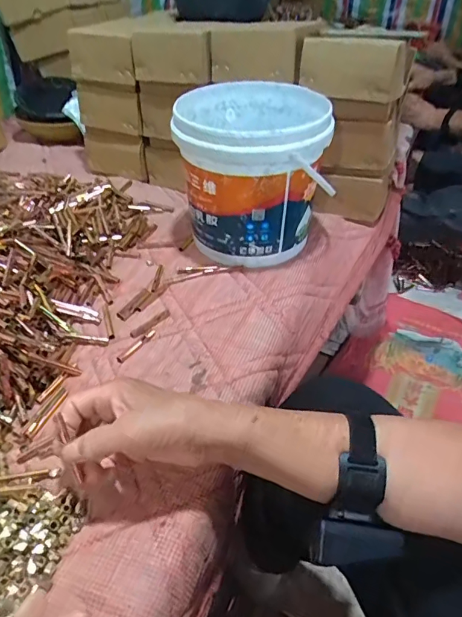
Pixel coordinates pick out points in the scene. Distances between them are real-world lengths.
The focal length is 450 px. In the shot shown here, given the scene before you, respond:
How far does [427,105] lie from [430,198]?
26.0 centimetres

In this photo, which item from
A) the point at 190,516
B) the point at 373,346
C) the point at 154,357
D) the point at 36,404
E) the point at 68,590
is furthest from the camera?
the point at 373,346

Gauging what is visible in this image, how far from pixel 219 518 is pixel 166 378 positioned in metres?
0.153

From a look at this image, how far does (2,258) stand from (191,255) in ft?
0.827

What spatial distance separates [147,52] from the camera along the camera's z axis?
0.686 m

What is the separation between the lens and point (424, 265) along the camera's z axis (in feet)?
4.787

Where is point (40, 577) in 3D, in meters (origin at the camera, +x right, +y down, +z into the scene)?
(-0.140, 0.198, 0.331)

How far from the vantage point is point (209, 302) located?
588mm

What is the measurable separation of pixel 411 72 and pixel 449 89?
0.628ft

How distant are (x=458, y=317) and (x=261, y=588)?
0.952 meters

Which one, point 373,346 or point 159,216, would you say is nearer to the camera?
point 159,216

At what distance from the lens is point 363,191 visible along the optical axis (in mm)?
728

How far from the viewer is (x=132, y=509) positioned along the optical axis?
0.375m

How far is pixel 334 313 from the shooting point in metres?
0.681

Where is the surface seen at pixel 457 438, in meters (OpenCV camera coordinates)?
(0.181, 0.104, 0.360)

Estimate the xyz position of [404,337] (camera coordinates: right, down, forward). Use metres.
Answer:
(0.483, 0.080, 1.254)

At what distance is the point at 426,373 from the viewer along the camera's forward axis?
1.144m

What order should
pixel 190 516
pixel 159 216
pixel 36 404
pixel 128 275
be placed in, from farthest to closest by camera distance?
pixel 159 216 > pixel 128 275 > pixel 36 404 > pixel 190 516

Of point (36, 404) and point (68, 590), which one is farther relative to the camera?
point (36, 404)

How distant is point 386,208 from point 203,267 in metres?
0.363

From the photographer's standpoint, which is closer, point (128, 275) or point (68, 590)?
point (68, 590)

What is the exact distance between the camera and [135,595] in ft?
1.070

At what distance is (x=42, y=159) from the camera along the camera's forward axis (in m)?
0.927
